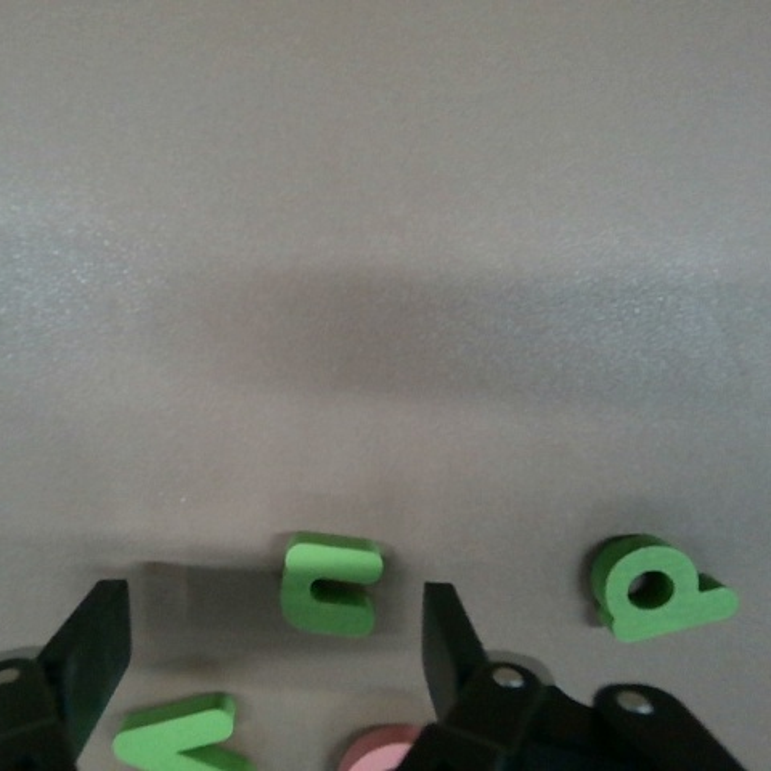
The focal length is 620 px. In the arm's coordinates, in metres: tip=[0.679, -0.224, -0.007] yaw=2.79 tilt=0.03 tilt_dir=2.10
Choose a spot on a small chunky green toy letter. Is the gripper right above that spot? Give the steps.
Small chunky green toy letter: pixel (333, 585)
Going straight down, the gripper lands at: (274, 627)
Offset right in the picture ≈ 0.016 m
Offset up in the picture ≈ 0.011 m
Picture right, in the arm's axes = (cos(yaw), sin(yaw)) = (cos(2.79), sin(2.79)) = (-0.939, 0.344)
Picture up, in the arm's axes = (-sin(yaw), cos(yaw)) = (-0.344, -0.939)
Move = offset right * picture right + offset up * picture up = 0.016 * (-0.939, 0.344) + 0.011 * (-0.344, -0.939) = (-0.019, -0.005) m
Target = tip + move = (0.679, -0.224) + (-0.019, -0.005) = (0.660, -0.229) m
Distance to move = sqrt((-0.019)^2 + (-0.005)^2) = 0.01965 m
Lined up (within 0.02 m)? 0.01965 < 0.02, so yes
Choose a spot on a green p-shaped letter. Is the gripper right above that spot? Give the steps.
Green p-shaped letter: pixel (656, 591)
Going straight down, the gripper lands at: (274, 627)
Offset right in the picture ≈ 0.100 m
Offset up in the picture ≈ 0.008 m
Picture right, in the arm's axes = (cos(yaw), sin(yaw)) = (cos(2.79), sin(2.79)) = (-0.939, 0.344)
Picture up, in the arm's axes = (-sin(yaw), cos(yaw)) = (-0.344, -0.939)
Move = offset right * picture right + offset up * picture up = 0.100 * (-0.939, 0.344) + 0.008 * (-0.344, -0.939) = (-0.097, 0.027) m
Target = tip + move = (0.679, -0.224) + (-0.097, 0.027) = (0.582, -0.197) m
Distance to move = sqrt((-0.097)^2 + 0.027^2) = 0.101 m
Lined up (within 0.02 m)? 0.101 >= 0.02, so no
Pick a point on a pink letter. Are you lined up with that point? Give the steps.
Pink letter: pixel (376, 749)
Going straight down, the gripper lands at: (274, 627)
Offset right in the picture ≈ 0.026 m
Offset up in the picture ≈ -0.031 m
Picture right, in the arm's axes = (cos(yaw), sin(yaw)) = (cos(2.79), sin(2.79)) = (-0.939, 0.344)
Picture up, in the arm's axes = (-sin(yaw), cos(yaw)) = (-0.344, -0.939)
Move = offset right * picture right + offset up * picture up = 0.026 * (-0.939, 0.344) + (-0.031) * (-0.344, -0.939) = (-0.014, 0.038) m
Target = tip + move = (0.679, -0.224) + (-0.014, 0.038) = (0.665, -0.186) m
Distance to move = sqrt((-0.014)^2 + 0.038^2) = 0.040 m
Lined up (within 0.02 m)? 0.040 >= 0.02, so no
